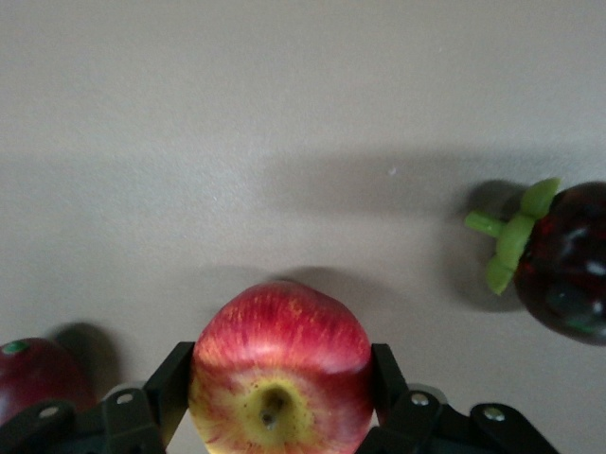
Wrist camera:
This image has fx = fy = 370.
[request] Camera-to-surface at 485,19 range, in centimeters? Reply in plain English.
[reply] Looks like 16.6 centimeters.
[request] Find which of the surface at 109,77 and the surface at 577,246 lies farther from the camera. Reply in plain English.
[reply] Looks like the surface at 109,77.
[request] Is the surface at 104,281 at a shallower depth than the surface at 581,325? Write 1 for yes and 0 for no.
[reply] 0
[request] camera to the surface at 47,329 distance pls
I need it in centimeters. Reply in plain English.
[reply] Roughly 20.5 centimeters from the viewpoint.
